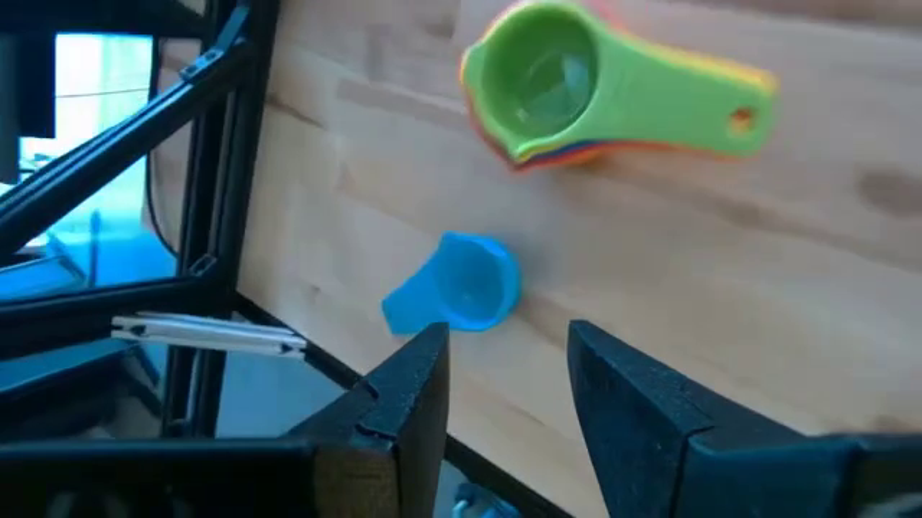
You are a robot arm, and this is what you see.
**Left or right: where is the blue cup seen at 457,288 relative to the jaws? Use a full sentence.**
Relative to the end effector, the blue cup seen at 457,288 falls on the left.

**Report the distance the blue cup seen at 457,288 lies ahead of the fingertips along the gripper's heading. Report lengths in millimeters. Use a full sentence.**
The gripper's remaining advance to be level with the blue cup seen at 457,288 is 189 millimeters.

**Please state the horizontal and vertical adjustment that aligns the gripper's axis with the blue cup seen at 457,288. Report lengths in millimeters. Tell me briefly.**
It's 19 millimeters left and 71 millimeters down.

